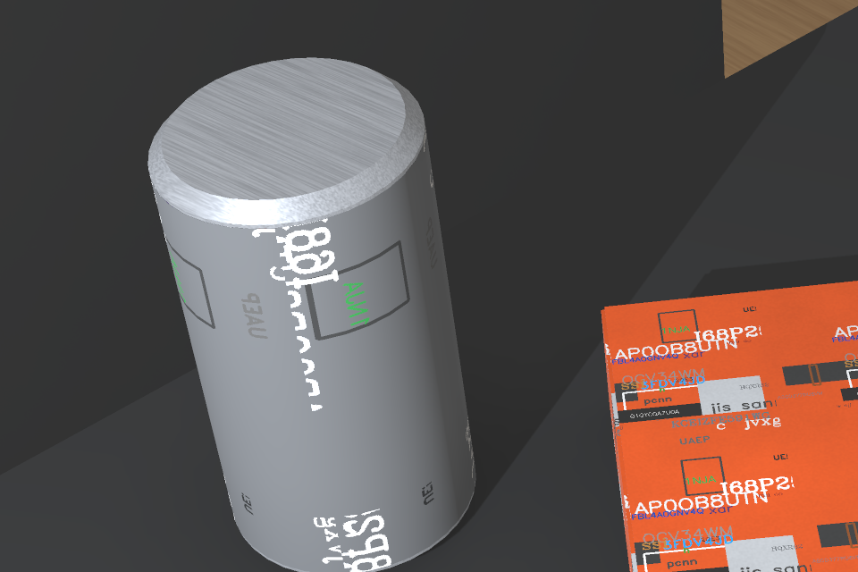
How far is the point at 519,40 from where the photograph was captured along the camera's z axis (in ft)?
3.69

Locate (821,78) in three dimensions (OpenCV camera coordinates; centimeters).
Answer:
(12.9, -6.8, 71.2)

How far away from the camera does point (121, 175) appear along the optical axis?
100.8 cm

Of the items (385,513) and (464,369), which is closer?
(385,513)

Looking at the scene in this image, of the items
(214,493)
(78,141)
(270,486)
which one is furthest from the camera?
(78,141)

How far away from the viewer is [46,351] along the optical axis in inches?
40.52

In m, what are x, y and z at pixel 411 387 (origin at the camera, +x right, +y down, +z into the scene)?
(-0.004, 0.025, 0.528)

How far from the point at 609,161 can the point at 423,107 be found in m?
0.42

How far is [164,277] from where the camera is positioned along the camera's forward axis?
105.2 cm

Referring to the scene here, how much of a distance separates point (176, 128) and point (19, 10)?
44.4 cm

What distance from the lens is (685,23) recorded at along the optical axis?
1.20 meters

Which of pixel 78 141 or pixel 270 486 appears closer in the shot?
pixel 270 486

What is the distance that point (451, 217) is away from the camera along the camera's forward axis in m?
1.15

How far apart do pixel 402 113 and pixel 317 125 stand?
2.0cm

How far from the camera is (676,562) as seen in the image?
1.653 ft

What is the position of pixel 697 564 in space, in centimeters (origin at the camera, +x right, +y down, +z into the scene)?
(6.2, 6.5, 50.3)

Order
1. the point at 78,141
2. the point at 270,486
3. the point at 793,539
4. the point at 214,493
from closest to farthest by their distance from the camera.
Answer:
1. the point at 793,539
2. the point at 270,486
3. the point at 214,493
4. the point at 78,141

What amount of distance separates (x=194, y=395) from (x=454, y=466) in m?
0.10

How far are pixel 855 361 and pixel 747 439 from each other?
3.9 centimetres

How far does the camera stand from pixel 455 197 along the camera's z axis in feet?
3.77

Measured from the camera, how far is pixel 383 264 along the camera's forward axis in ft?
1.65

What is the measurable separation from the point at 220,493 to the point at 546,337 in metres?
0.11

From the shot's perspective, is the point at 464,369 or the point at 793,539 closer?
the point at 793,539
